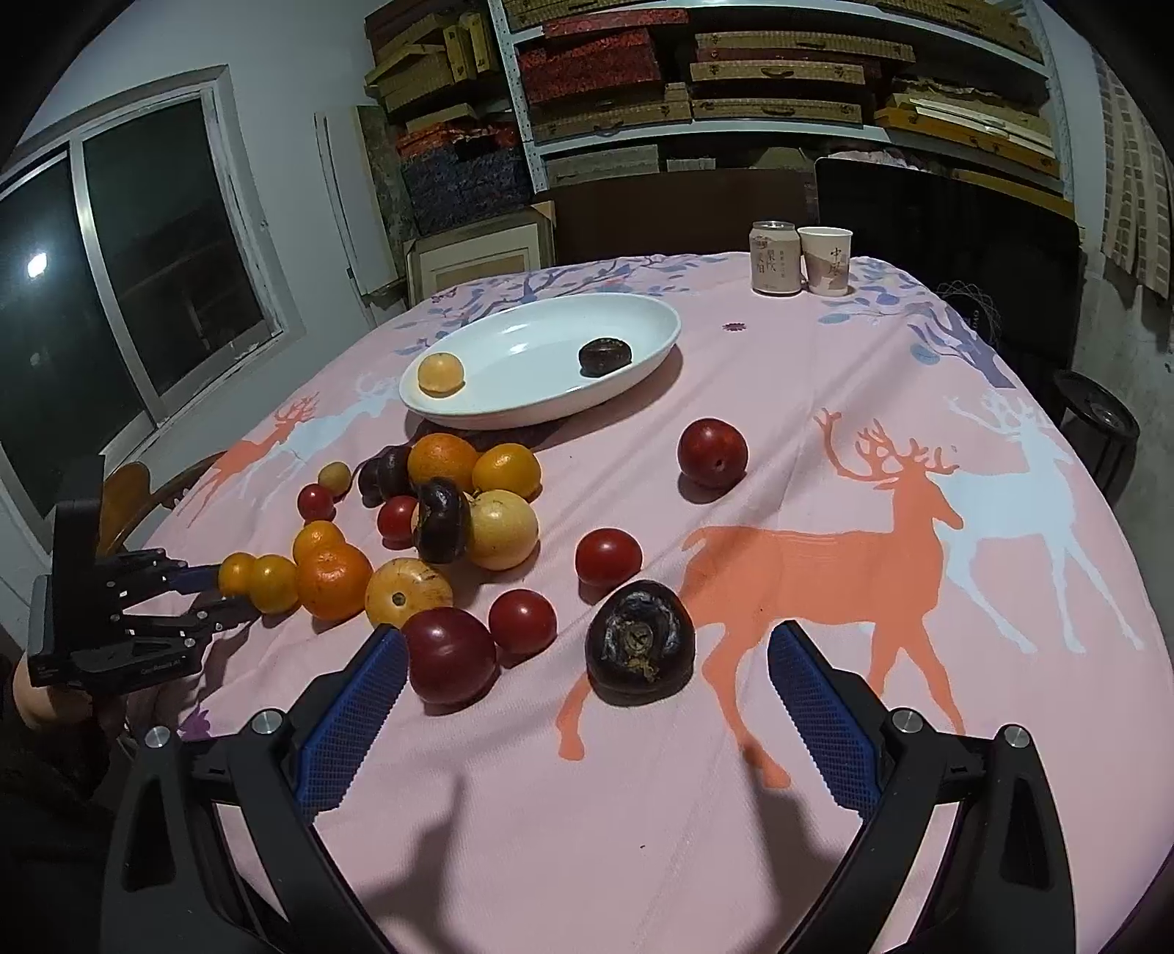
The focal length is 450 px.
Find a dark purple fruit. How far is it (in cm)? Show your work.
Pixel: (640, 643)
Edges: (585, 656), (694, 629)
Apparent span = sqrt((694 - 585)^2 + (656 - 629)^2) = 112 px
True span ≈ 4.4 cm
Distance = focal length * true span / apparent span = 450 * 4.4 / 112 = 17.7 cm
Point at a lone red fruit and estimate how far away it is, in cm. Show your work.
Pixel: (712, 453)
Edges: (685, 429), (738, 482)
Apparent span = sqrt((738 - 685)^2 + (482 - 429)^2) = 75 px
True span ≈ 4.0 cm
Distance = focal length * true span / apparent span = 450 * 4.0 / 75 = 24.0 cm
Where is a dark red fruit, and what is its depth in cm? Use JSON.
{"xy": [450, 654], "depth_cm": 16.0}
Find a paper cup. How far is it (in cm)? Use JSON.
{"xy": [827, 261], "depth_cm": 43.8}
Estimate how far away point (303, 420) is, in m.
0.45
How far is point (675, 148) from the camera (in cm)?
111.6
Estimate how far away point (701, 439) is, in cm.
23.3
